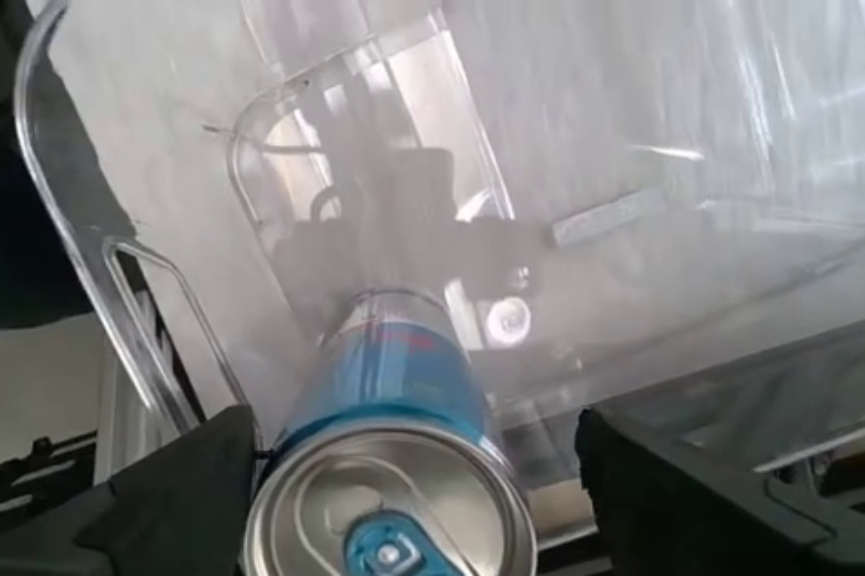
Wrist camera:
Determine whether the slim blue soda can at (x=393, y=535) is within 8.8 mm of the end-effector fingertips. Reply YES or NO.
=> NO
